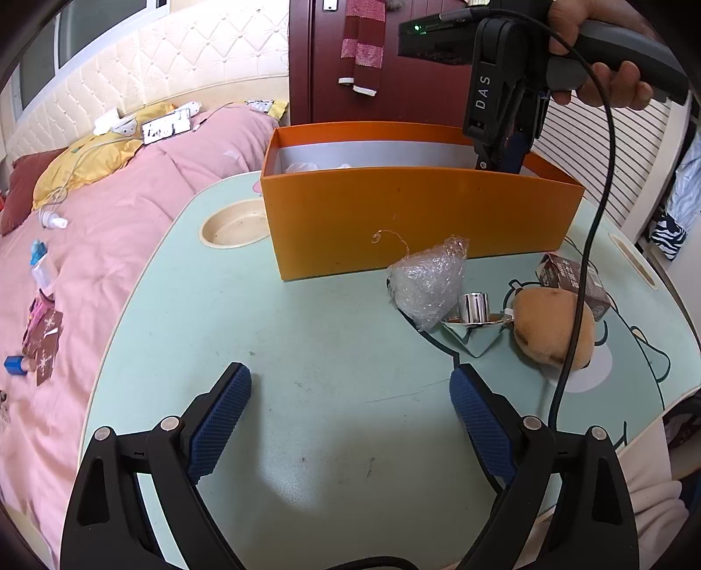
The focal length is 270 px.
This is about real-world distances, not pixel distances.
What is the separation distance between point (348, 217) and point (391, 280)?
4.1cm

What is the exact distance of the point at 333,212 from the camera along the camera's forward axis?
0.14m

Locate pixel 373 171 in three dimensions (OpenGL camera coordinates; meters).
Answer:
(0.013, 0.060, -0.122)

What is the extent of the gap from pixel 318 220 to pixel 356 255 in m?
0.03

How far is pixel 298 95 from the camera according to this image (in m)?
0.66

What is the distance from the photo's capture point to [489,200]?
5.56 inches

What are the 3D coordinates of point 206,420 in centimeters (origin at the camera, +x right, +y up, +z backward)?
(-4.5, -4.0, -7.0)

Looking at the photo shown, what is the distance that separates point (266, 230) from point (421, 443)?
0.659ft

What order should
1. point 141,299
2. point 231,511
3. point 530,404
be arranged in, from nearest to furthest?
point 231,511 < point 530,404 < point 141,299

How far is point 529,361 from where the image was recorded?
0.12m

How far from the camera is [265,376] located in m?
0.12

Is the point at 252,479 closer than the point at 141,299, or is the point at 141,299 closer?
the point at 252,479

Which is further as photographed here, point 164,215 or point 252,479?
point 164,215

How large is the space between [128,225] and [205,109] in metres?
0.65

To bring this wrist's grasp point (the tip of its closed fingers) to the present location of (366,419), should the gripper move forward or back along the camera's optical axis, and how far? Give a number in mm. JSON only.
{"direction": "back", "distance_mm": 24}

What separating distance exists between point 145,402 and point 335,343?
10.9 centimetres

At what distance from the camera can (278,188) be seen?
12.1 centimetres

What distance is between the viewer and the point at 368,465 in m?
0.09

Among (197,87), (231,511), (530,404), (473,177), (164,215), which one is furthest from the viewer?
(197,87)

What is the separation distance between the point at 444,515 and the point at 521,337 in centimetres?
8.9

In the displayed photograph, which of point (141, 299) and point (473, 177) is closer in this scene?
point (473, 177)

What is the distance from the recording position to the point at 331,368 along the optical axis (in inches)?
4.85

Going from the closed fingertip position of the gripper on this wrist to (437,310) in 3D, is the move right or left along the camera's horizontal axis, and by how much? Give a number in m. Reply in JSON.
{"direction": "right", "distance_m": 0.044}

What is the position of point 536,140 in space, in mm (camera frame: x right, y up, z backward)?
(662, 535, -658)

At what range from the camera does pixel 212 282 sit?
16.3 centimetres

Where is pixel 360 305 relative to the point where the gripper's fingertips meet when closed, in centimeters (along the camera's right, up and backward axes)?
(0.7, 2.8, -1.9)

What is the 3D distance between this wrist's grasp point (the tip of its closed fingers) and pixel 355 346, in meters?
0.01
